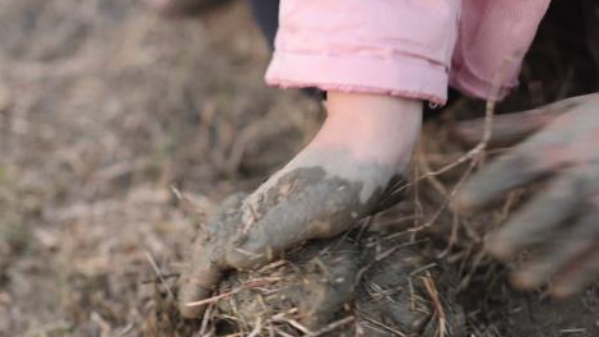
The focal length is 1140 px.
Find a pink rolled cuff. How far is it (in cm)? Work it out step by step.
Location: (360, 74)
Edges: (269, 67), (446, 82)
Apparent size = √((446 − 269)² + (82 − 67)²) = 178 px
Real size ≈ 8.5 cm
Distance = focal length × real size ÷ apparent size = 1140 × 8.5 ÷ 178 = 54.4 cm
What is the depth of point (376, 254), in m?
0.56
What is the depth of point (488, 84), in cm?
59.2
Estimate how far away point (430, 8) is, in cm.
54.3
